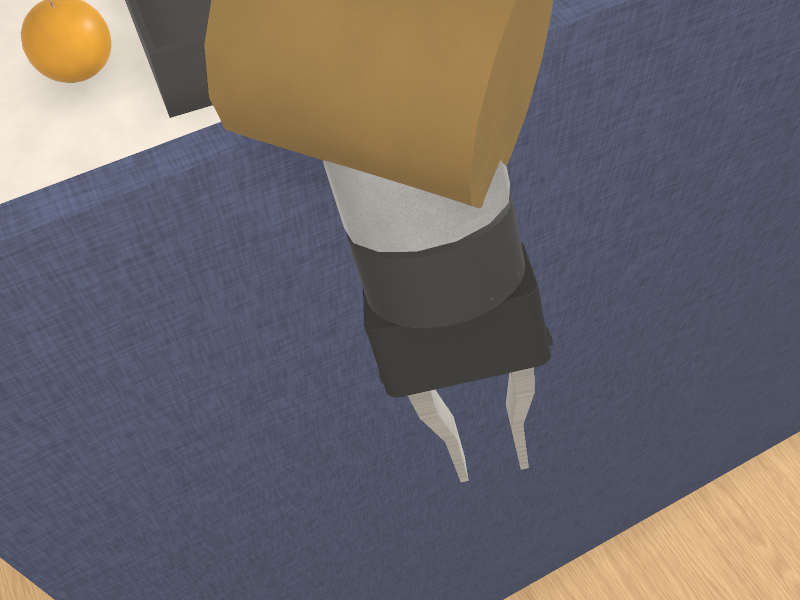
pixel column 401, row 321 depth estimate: 15 in
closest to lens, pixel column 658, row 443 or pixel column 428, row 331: pixel column 428, row 331
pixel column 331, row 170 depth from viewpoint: 14 in
